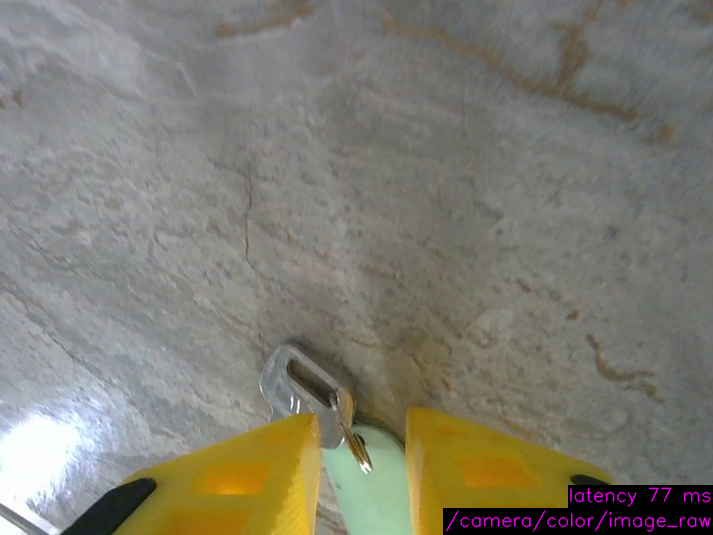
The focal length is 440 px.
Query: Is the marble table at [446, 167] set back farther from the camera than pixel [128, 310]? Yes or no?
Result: no
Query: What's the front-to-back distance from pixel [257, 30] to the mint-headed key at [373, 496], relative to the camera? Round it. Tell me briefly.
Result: 1 inch behind.
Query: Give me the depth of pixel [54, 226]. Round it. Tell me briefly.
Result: 5 inches.
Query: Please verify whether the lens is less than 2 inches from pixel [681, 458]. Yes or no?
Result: no
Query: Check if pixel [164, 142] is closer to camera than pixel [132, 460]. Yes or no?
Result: yes
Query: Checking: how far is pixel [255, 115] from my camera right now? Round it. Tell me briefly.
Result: It's roughly 3 inches from the lens.
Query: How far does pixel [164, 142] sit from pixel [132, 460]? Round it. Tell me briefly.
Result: Straight line: 4 inches.
